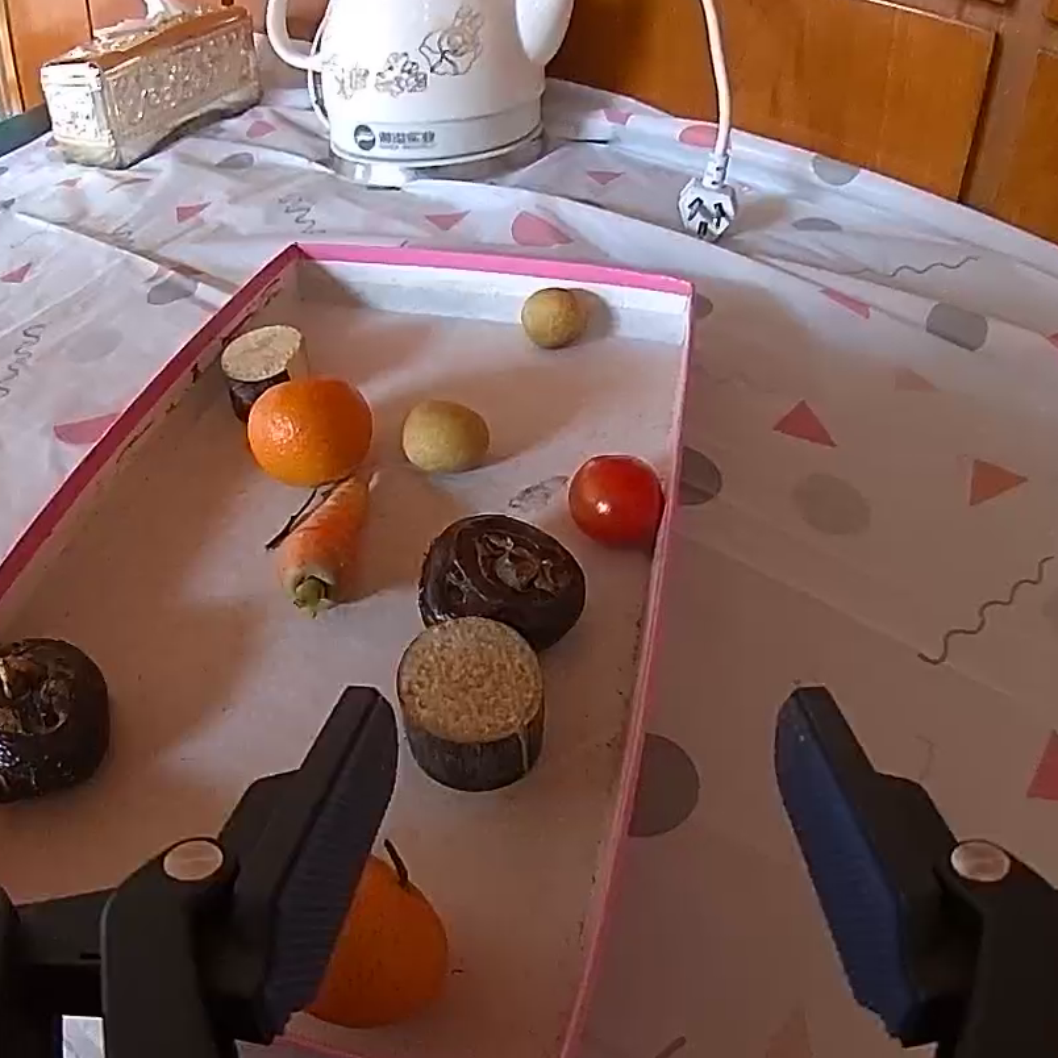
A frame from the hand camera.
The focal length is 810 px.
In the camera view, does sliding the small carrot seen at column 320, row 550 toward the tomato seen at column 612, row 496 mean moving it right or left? Right.
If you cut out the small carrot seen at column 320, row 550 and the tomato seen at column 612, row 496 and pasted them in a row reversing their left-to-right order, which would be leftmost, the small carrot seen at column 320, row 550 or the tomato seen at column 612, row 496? The tomato.
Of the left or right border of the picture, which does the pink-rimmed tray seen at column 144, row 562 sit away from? Right.
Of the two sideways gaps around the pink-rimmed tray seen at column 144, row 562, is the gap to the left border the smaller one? Yes.
